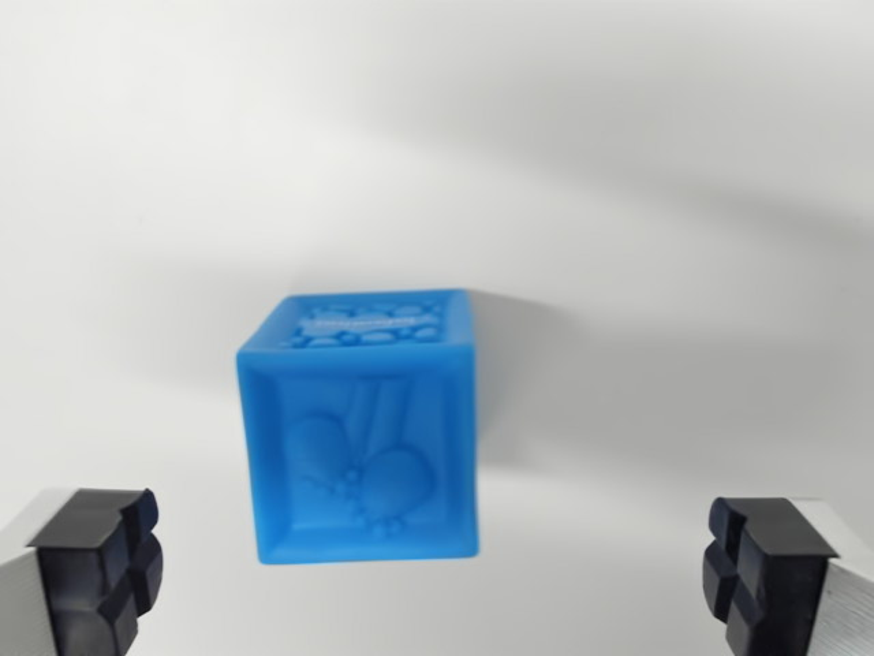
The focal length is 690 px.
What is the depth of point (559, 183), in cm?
19.6
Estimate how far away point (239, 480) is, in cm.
22.1
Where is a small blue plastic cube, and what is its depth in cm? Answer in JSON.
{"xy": [357, 381], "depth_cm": 15.9}
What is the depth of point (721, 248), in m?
0.201
